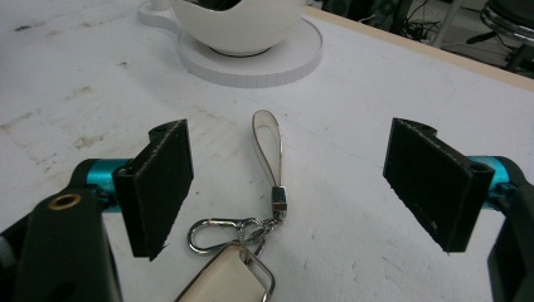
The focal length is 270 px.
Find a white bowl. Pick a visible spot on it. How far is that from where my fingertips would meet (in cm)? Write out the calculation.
Where the fingertips would meet: pixel (288, 166), depth ~ 11.2 cm
White bowl: pixel (239, 30), depth ~ 23.8 cm
Ahead = object depth - fingertip depth = 23.8 - 11.2 = 12.6 cm
Right of the fingertips ~ -3.2 cm
Down from the fingertips ~ -11.1 cm
Distance = sqrt(ahead**2 + right**2 + down**2) = sqrt(12.6**2 + (-3.2)**2 + (-11.1)**2) = 17.1 cm
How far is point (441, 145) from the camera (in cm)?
8.5
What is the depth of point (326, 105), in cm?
25.7
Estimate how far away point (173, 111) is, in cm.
24.1
